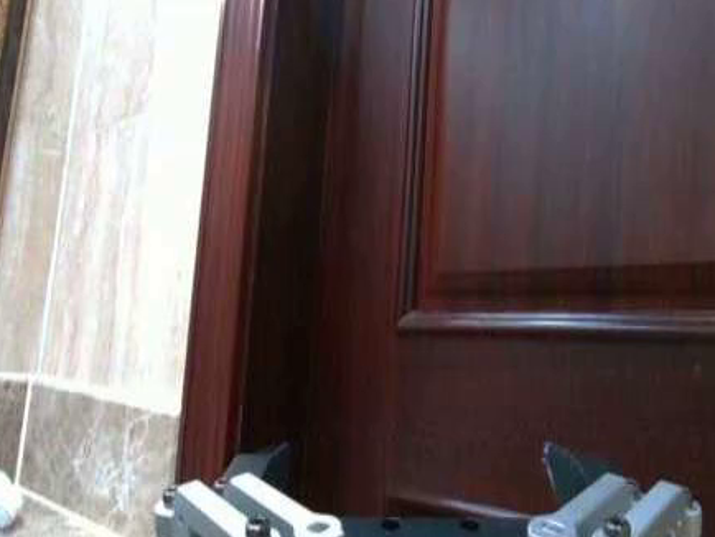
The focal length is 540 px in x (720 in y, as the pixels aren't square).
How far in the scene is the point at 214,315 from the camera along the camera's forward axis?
557 millimetres

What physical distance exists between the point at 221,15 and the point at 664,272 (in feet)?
1.641

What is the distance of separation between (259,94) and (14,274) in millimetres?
465

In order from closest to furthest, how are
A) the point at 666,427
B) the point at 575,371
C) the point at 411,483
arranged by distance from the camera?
the point at 666,427 < the point at 575,371 < the point at 411,483

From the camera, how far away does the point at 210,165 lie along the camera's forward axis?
592 mm

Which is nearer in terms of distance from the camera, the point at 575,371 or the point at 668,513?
the point at 668,513

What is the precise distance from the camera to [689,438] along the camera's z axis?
382mm

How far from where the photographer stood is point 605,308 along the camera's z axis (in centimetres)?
43.4

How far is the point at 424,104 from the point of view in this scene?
22.79 inches

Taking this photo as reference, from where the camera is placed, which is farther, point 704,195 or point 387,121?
point 387,121

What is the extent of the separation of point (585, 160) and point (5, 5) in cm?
77.9

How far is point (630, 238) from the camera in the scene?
1.415 feet

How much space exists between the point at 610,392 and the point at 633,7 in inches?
10.09

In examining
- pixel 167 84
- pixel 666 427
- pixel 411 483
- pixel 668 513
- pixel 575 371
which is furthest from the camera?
pixel 167 84

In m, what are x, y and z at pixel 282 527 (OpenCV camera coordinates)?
(-0.018, 0.048, 0.132)

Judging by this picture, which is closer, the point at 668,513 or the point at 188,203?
the point at 668,513

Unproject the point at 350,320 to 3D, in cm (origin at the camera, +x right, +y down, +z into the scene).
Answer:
(-0.7, 4.2, 59.3)

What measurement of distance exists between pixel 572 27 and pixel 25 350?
0.793 metres

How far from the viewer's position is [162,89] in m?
0.728

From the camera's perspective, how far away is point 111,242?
0.738 metres

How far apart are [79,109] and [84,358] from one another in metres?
0.312

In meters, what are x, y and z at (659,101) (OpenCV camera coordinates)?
(0.255, -0.106, 0.434)

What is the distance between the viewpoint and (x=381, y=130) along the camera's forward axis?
0.609 m
